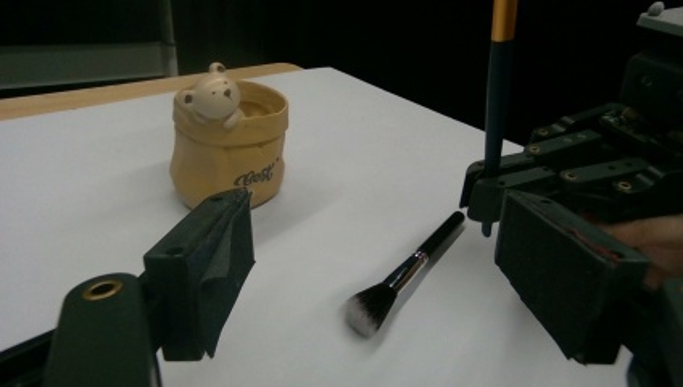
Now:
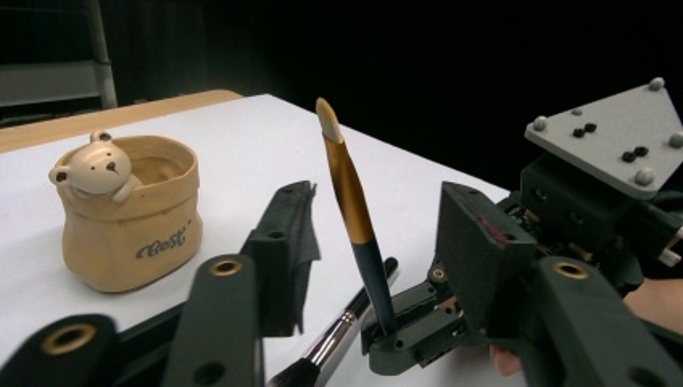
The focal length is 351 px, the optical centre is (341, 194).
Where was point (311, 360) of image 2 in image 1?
[389, 285]
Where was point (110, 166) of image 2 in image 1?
[226, 93]
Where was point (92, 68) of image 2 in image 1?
[159, 49]
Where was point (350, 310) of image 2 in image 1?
[423, 249]
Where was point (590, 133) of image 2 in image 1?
out of view
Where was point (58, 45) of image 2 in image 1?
[132, 27]
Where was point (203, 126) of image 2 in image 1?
hidden
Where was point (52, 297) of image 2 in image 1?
[162, 215]
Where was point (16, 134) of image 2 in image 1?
[116, 91]
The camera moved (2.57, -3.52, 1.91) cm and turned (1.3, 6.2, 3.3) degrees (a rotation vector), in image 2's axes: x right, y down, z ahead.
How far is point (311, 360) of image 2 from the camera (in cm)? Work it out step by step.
In image 1: (389, 285)
Lens distortion: small
Without the rotation = (389, 285) rotated by (-1.3, -6.2, -3.3) degrees = (356, 291)
Disparity in y = 291 − 360 = -69 px
Pixels from centre = 291 − 194 = 97 px
Depth = (focal length × move down − pixels from centre × move ahead) / disparity = (351 × (-3.52) − 97 × 1.91) / (-69) = (-1235.52 − 185.27) / (-69) = -1420.79 / (-69) = 20.6 cm
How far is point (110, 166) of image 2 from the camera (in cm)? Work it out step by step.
In image 1: (226, 93)
Lens distortion: small
Without the rotation = (226, 93) rotated by (-1.3, -6.2, -3.3) degrees = (177, 106)
Disparity in x = 177 − 110 = 67 px
Pixels from centre = 177 − 341 = -164 px
Depth = (focal length × move right − pixels from centre × move ahead) / disparity = (351 × 2.57 − (-164) × 1.91) / 67 = (902.07 − (-313.24)) / 67 = 1215.31 / 67 = 18.1 cm
